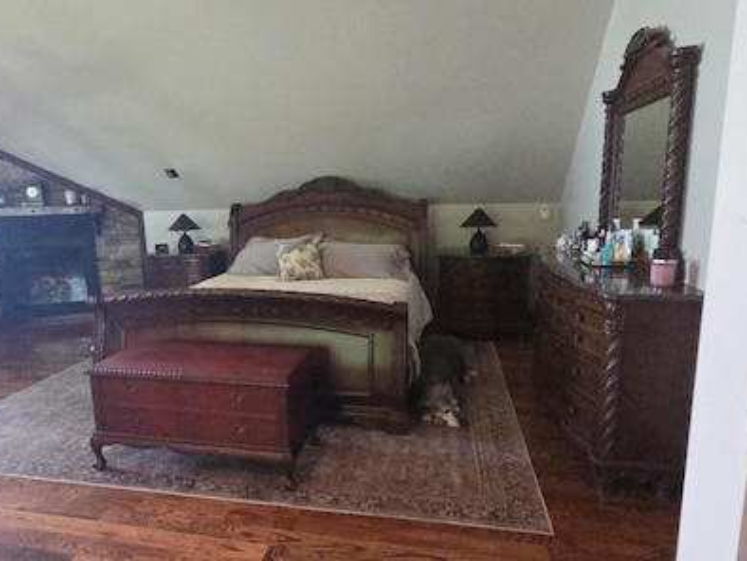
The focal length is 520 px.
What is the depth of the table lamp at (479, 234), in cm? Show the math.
Edges: (479, 207), (479, 255)
Physical size: about 41.0 cm
Size in the image = 255 - 207 = 48 px
Depth = focal length * physical size / size in the image = 520 * 41.0 / 48 = 444.2 cm
